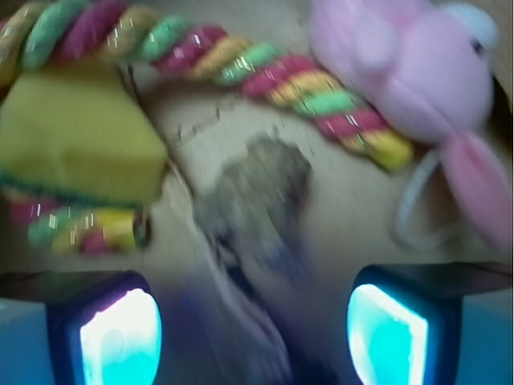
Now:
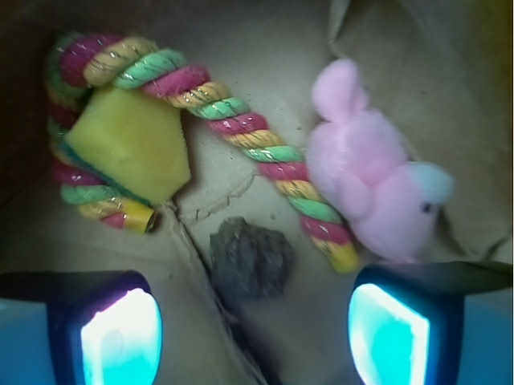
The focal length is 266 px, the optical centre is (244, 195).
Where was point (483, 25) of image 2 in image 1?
out of view
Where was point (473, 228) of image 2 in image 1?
out of view
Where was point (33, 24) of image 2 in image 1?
out of view
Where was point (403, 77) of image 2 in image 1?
out of view
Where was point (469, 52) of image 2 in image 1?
out of view
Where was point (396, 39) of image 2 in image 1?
out of view
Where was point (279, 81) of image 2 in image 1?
out of view
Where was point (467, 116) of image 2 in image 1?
out of view
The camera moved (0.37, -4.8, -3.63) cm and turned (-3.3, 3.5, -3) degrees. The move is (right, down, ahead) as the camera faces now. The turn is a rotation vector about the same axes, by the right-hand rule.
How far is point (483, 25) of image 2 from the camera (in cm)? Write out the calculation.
Same point in image 1: out of view, so can't triangulate
Estimated depth ≈ 10.6 cm
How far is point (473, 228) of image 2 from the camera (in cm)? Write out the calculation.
Same point in image 1: out of view, so can't triangulate
Estimated depth ≈ 11.0 cm
